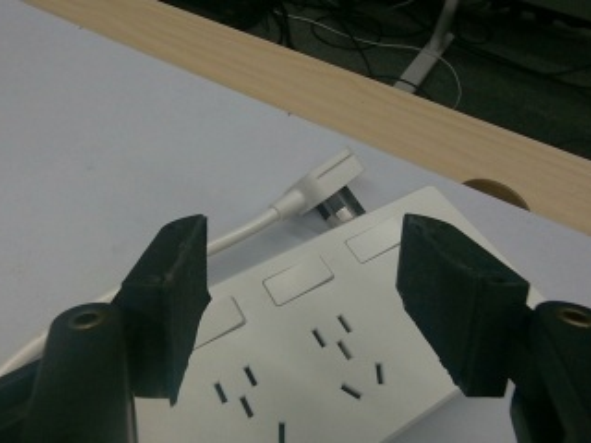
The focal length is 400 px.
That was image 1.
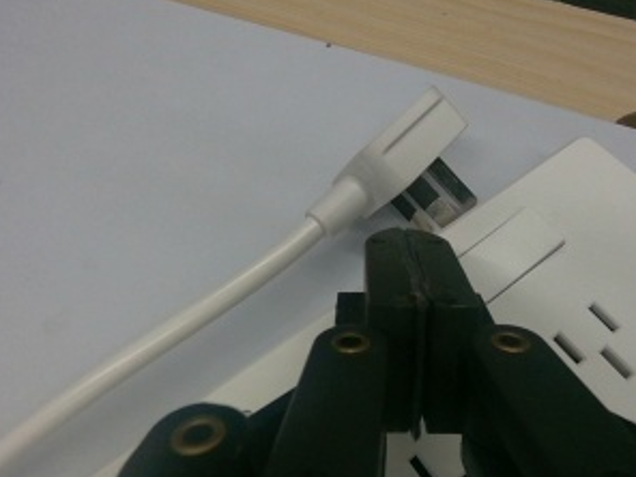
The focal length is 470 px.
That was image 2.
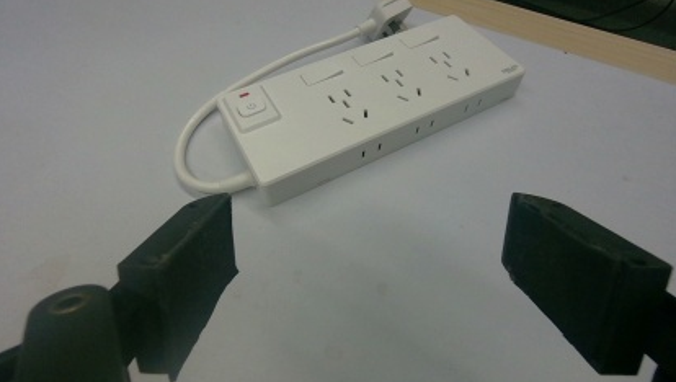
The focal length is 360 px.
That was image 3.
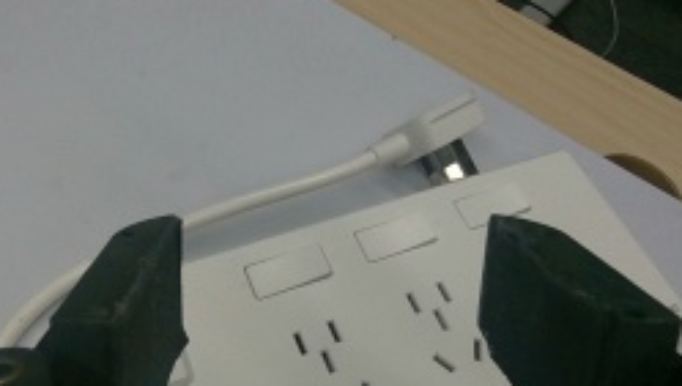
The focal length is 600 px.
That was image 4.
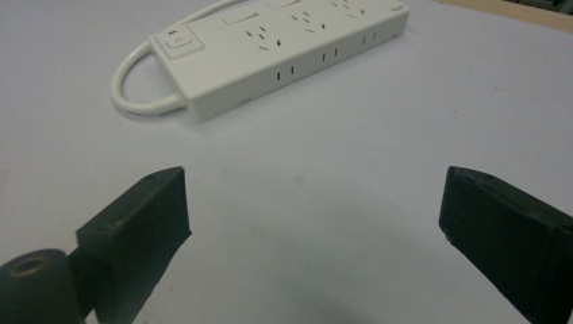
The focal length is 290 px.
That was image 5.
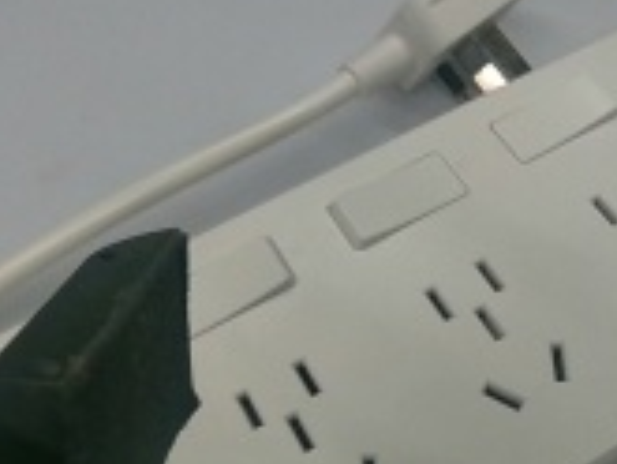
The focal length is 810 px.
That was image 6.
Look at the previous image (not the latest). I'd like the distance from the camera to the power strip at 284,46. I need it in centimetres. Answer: 22 centimetres.
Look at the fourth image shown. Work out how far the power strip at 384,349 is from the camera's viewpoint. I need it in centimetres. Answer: 20 centimetres.
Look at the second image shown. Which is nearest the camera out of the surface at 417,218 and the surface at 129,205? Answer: The surface at 417,218.
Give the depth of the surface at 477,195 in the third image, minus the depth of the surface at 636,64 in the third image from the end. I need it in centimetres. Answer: -111 centimetres.
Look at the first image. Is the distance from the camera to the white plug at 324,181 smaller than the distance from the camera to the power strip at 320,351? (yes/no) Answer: No.
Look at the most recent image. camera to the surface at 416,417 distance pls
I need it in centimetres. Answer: 15 centimetres.
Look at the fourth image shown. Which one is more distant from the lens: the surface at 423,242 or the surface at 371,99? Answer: The surface at 371,99.
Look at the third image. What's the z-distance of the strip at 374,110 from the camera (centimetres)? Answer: 24 centimetres.
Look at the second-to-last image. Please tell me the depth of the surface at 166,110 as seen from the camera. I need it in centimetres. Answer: 21 centimetres.
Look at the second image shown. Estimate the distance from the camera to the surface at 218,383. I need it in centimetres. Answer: 13 centimetres.
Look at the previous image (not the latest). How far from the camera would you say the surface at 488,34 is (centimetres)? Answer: 28 centimetres.
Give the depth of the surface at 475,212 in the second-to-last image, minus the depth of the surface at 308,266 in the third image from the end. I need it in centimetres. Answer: -13 centimetres.
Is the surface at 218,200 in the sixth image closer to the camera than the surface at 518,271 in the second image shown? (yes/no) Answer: No.
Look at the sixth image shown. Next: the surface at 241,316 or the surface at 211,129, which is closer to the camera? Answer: The surface at 241,316.
